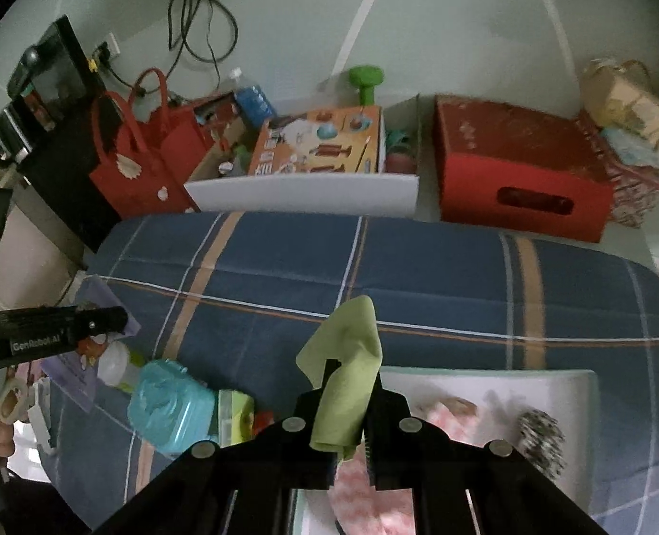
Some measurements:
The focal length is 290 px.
For this image, determine the depth of pixel 263,98. Answer: 0.585 metres
For this image, determine the depth of pixel 99,347. Answer: 0.168 metres
For this image, determine the depth of pixel 253,116. Answer: 0.610 metres
For this image, determine the depth of pixel 495,74. Answer: 0.443 metres
